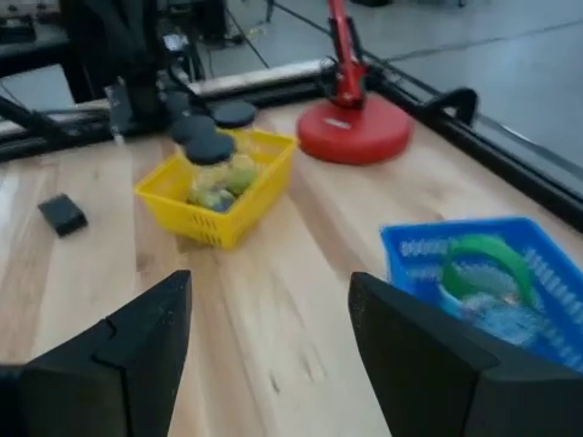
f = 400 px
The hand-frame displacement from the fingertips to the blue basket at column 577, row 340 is 0.207 meters right, 0.101 meters down and 0.110 meters forward.
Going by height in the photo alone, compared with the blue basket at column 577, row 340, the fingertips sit higher.
